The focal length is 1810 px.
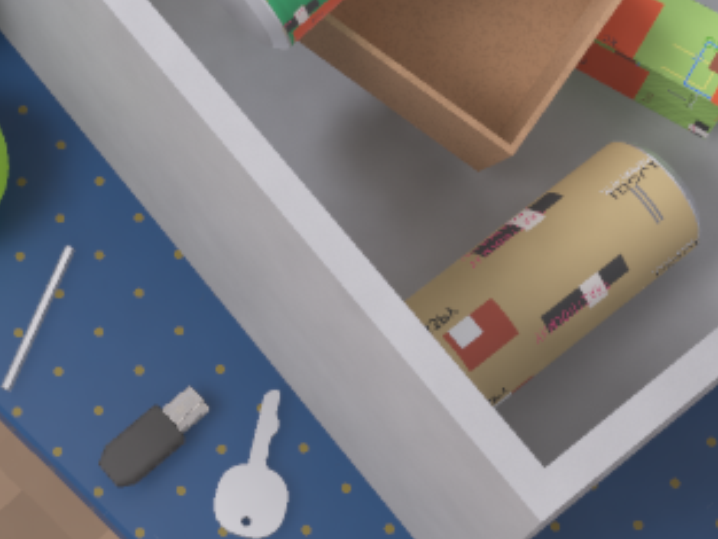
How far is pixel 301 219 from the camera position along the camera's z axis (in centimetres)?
56.7

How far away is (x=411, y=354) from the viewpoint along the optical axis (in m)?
0.557

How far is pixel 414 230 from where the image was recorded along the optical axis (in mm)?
746

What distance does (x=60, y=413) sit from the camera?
0.714m

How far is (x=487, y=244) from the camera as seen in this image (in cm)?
70.4

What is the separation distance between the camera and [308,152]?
75.3cm

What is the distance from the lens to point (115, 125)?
27.09 inches

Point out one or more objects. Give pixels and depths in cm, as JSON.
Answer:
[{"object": "bin", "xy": [489, 3], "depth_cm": 73.8}, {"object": "can", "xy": [560, 267], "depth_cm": 69.1}, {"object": "key", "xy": [253, 485], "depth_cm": 70.8}]
